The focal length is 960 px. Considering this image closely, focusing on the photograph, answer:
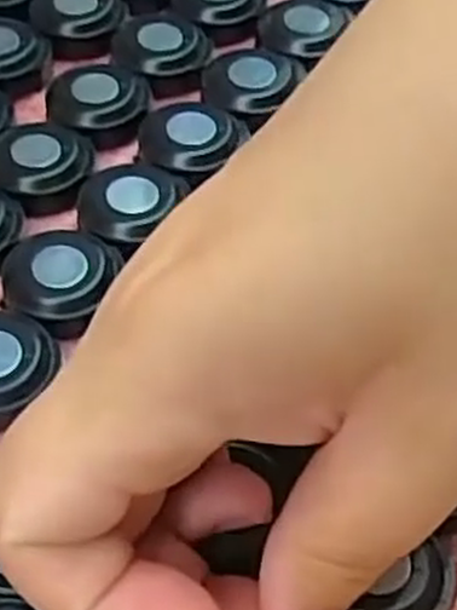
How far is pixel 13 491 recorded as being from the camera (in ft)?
0.467

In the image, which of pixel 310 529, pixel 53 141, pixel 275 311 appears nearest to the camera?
pixel 275 311

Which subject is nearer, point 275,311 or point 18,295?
point 275,311

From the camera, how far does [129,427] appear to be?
0.449 ft

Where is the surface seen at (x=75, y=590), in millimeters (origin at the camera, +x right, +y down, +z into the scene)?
(-24, 45, 147)

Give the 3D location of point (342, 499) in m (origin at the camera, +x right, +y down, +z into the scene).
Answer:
(0.018, 0.031, 0.152)

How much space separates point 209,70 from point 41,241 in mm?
83

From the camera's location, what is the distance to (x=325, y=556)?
156 millimetres

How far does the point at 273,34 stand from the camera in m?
0.306

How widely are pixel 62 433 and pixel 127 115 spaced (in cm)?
15.7

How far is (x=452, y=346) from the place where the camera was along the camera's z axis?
0.138 metres

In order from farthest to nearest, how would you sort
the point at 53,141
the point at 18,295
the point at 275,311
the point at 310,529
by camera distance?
1. the point at 53,141
2. the point at 18,295
3. the point at 310,529
4. the point at 275,311

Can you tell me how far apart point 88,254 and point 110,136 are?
0.050 metres

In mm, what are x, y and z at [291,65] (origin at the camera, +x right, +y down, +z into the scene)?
(19, -71, 296)

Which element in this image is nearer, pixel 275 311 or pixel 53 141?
pixel 275 311

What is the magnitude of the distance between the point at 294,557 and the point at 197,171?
136 mm

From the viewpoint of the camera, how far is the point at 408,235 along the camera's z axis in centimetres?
13.5

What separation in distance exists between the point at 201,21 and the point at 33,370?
0.142 metres

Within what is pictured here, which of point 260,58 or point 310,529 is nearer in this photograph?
point 310,529

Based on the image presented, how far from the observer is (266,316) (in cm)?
13.3

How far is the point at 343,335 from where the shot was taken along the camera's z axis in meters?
0.135

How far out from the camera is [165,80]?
0.970 feet
